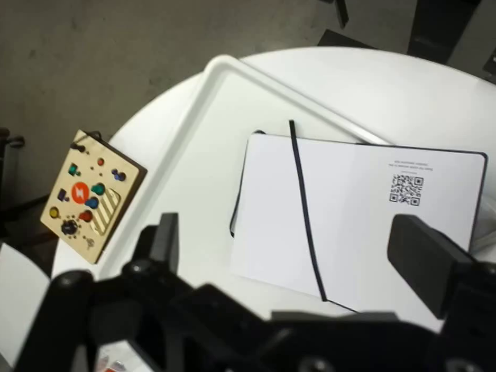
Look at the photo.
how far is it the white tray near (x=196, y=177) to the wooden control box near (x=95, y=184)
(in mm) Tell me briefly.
Estimated: 189 millimetres.

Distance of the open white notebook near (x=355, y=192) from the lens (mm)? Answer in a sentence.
I'd say 512 millimetres.

